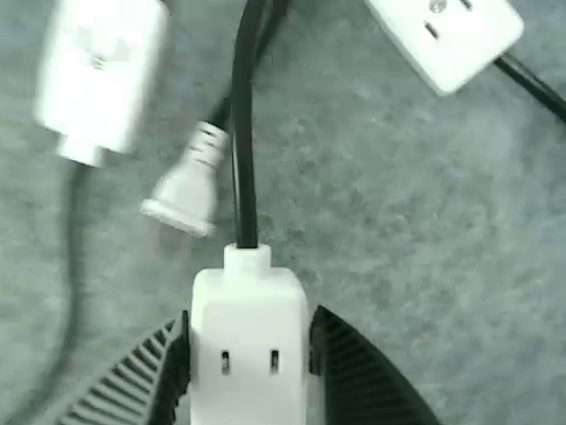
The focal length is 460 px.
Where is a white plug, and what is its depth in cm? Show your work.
Position in the image: (182, 203)
Edges: (173, 226), (221, 130)
Apparent span = sqrt((221 - 173)^2 + (226 - 130)^2) = 107 px
True span ≈ 4.0 cm
Depth = focal length * true span / apparent span = 460 * 4.0 / 107 = 17.2 cm
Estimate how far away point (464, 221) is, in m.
0.181
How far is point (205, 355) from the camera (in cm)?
10.7
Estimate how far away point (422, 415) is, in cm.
8.5
